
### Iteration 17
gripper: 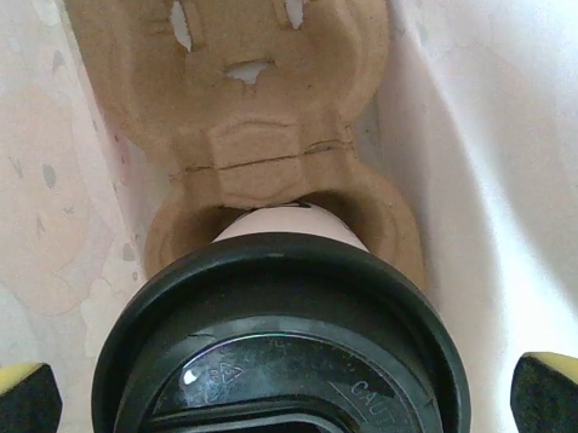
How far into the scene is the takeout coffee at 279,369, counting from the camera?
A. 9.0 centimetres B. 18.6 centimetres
A
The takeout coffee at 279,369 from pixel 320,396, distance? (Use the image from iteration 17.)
1.0 centimetres

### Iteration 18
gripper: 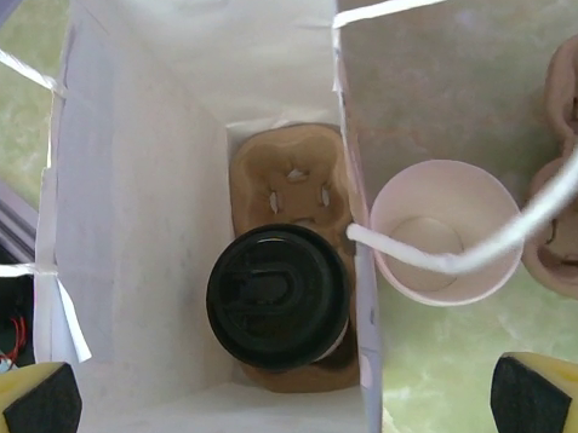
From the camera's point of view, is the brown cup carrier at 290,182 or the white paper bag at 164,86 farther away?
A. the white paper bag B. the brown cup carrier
B
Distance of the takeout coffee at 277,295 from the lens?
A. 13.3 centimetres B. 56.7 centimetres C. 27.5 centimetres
C
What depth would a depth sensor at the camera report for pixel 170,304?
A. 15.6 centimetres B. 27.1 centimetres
B

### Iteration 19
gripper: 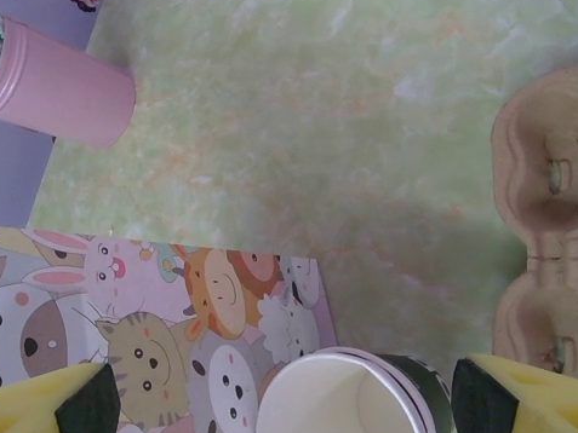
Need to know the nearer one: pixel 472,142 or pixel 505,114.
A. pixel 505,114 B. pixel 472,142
A

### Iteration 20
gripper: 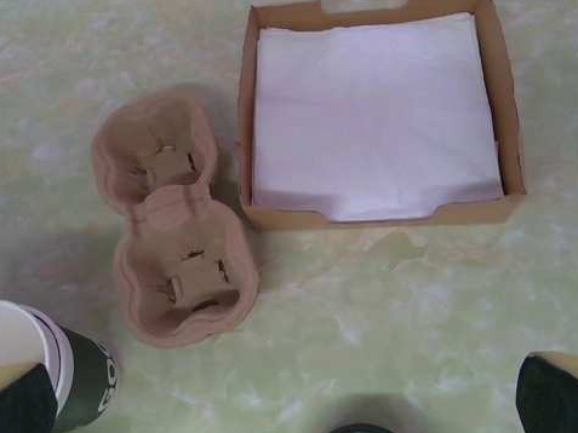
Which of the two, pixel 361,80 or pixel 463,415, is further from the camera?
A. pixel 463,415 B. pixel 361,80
B
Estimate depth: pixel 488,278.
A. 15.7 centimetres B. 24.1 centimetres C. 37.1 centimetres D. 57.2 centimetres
C
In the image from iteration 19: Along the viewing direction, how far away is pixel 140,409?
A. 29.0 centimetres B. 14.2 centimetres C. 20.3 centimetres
C
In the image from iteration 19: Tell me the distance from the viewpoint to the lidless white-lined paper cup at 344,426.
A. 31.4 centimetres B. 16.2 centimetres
A
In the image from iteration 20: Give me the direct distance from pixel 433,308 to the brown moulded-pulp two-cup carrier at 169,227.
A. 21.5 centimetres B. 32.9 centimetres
A
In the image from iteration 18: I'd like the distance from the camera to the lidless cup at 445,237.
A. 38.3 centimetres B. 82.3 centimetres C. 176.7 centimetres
A
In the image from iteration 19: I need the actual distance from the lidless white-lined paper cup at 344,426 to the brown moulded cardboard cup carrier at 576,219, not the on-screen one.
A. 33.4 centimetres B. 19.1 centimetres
B
